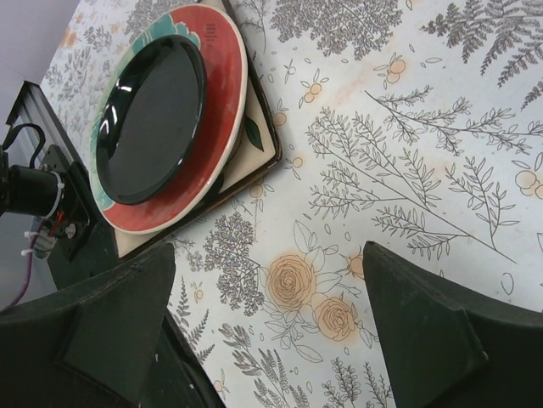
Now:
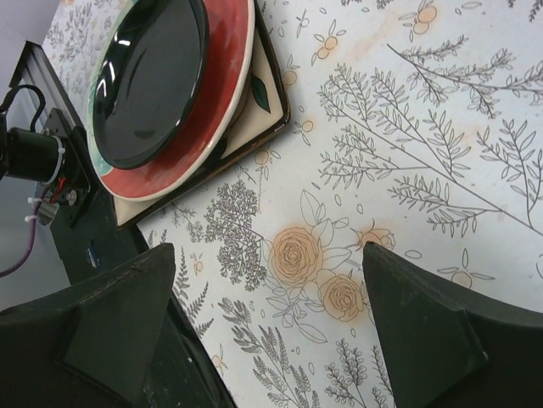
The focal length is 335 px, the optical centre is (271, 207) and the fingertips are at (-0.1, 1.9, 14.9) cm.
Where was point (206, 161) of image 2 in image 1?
[205, 195]
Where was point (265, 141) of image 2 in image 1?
[259, 176]
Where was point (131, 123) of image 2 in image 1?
[133, 162]
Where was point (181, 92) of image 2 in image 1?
[182, 132]
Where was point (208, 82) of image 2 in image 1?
[206, 124]
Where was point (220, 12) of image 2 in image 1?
[215, 61]
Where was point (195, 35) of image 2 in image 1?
[194, 82]
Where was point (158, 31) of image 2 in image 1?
[158, 78]
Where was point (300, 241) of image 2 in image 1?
[295, 268]
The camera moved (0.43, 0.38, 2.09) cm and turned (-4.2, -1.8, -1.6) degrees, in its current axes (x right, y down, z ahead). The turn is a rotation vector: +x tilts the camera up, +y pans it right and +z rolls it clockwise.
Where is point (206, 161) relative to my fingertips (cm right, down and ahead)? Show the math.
Same point in image 1: (205, 195)
Lens distortion: small
With the camera's turn undone = (205, 195) rotated by (4.2, 1.8, 1.6) degrees = (216, 169)
Parallax in x = 216 - 206 = 10 px
Pixels from centre = 216 - 271 = -55 px
Depth = (focal length × move right - pixels from centre × move ahead) / parallax = (335 × 0.43 - (-55) × 2.09) / 10 = (144.05 - (-114.95)) / 10 = 259 / 10 = 25.9 cm
Right of the camera = (x - centre x) × depth / focal length = (206 - 271) × 25.9 / 335 = -5.0 cm
Down from the camera = (y - centre y) × depth / focal length = (161 - 207) × 25.9 / 335 = -3.6 cm
Offset = (right, down, depth) - fingertips = (-5.0, -3.6, 25.9) - (-0.1, 1.9, 14.9) = (-4.9, -5.5, 11.0) cm
If I closed now, would that point be between the fingertips? no
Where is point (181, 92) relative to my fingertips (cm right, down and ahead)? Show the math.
Same point in image 1: (182, 132)
Lens distortion: small
With the camera's turn undone = (182, 132) rotated by (4.2, 1.8, 1.6) degrees = (194, 104)
Parallax in x = 194 - 181 = 13 px
Pixels from centre = 194 - 271 = -77 px
Depth = (focal length × move right - pixels from centre × move ahead) / parallax = (335 × 0.43 - (-77) × 2.09) / 13 = (144.05 - (-160.93)) / 13 = 304.98 / 13 = 23.5 cm
Right of the camera ≈ -6.4 cm
Down from the camera ≈ -8.2 cm
Offset = (right, down, depth) - fingertips = (-6.4, -8.2, 23.5) - (-0.1, 1.9, 14.9) = (-6.3, -10.1, 8.6) cm
If I closed now, would that point be between the fingertips? no
